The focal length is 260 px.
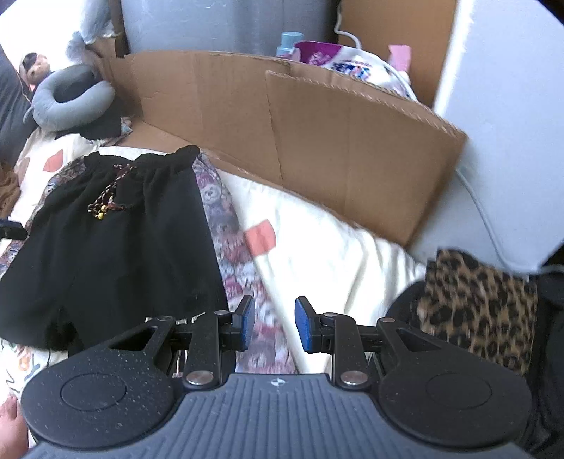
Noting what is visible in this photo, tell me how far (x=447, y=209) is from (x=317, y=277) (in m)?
0.188

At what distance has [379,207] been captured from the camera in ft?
1.065

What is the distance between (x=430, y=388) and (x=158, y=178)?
44.8 centimetres

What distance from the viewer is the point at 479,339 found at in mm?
195

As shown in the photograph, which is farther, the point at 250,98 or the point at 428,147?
the point at 250,98

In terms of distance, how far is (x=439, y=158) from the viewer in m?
0.213

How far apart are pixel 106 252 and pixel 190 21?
17.50 inches

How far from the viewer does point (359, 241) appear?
1.124 ft

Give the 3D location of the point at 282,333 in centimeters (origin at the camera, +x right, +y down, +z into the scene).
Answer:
(0.2, 10.4, 27.8)

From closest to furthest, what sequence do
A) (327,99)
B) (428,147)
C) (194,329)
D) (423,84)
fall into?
(194,329)
(428,147)
(327,99)
(423,84)

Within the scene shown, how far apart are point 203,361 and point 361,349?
44mm

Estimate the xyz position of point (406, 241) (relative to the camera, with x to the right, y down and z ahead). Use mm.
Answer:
(176, 3, 339)

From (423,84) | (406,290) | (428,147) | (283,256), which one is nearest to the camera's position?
(428,147)

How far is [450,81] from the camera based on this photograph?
0.614 ft

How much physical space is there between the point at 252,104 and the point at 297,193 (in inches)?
6.28

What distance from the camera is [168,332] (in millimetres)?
76

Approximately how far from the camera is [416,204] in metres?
0.280

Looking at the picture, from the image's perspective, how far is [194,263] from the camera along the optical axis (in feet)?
1.050

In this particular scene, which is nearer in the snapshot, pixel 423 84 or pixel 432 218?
pixel 432 218

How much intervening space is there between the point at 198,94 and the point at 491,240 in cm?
53.2

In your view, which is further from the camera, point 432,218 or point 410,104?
point 432,218

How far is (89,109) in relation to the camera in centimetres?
48.9

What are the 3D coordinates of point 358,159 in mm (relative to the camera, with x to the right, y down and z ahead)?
(91, -93, 290)
